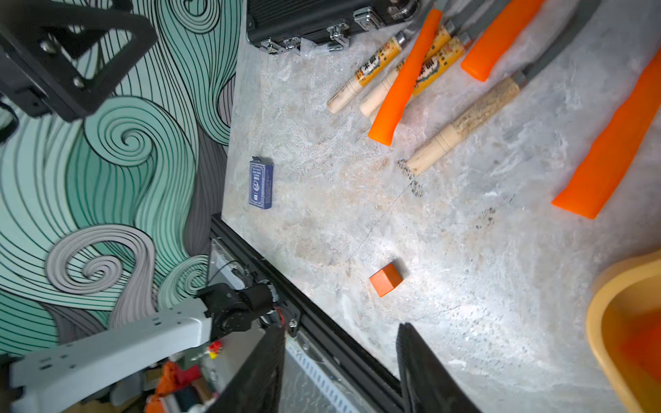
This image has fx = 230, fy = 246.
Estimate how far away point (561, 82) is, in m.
0.218
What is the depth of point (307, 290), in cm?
46.1
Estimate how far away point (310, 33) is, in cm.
35.0
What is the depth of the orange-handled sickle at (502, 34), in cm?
22.2
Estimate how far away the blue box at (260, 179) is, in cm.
46.5
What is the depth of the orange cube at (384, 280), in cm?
33.2
